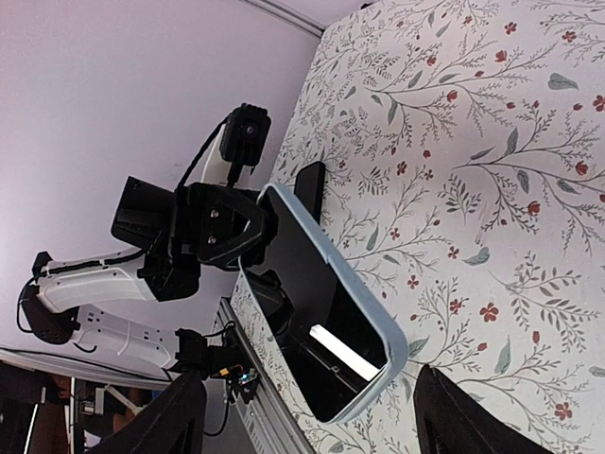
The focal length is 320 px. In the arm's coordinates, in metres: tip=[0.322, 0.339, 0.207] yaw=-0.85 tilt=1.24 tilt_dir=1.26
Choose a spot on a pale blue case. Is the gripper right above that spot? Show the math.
Pale blue case: at (389, 331)
Going straight down, the gripper lands at: (526, 361)
Offset right in the picture ~ -0.007 m
Offset up in the picture ~ 0.024 m
Picture right, in the arm's axes = (cos(yaw), sin(yaw)) = (cos(-0.85), sin(-0.85)) = (0.660, -0.751)
Picture up, in the arm's axes = (-sin(yaw), cos(yaw)) = (0.751, 0.660)
Move = offset right * picture right + offset up * picture up = -0.007 * (0.660, -0.751) + 0.024 * (0.751, 0.660) = (0.013, 0.021) m
New position = tip + move = (0.322, 0.339) + (0.013, 0.021) = (0.335, 0.360) m
Length of the move = sqrt(0.013**2 + 0.021**2) = 0.025 m
Lined up (within 0.02 m)? 0.025 >= 0.02, so no
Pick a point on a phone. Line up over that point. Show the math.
Phone: at (343, 347)
Going straight down, the gripper lands at: (526, 361)
Offset right in the picture ~ -0.034 m
Offset up in the picture ~ 0.020 m
Picture right, in the arm's axes = (cos(yaw), sin(yaw)) = (cos(-0.85), sin(-0.85)) = (0.660, -0.751)
Picture up, in the arm's axes = (-sin(yaw), cos(yaw)) = (0.751, 0.660)
Move = offset right * picture right + offset up * picture up = -0.034 * (0.660, -0.751) + 0.020 * (0.751, 0.660) = (-0.007, 0.039) m
New position = tip + move = (0.322, 0.339) + (-0.007, 0.039) = (0.315, 0.378) m
Length of the move = sqrt((-0.007)**2 + 0.039**2) = 0.040 m
Lined up already (within 0.02 m)? 0.040 >= 0.02, so no
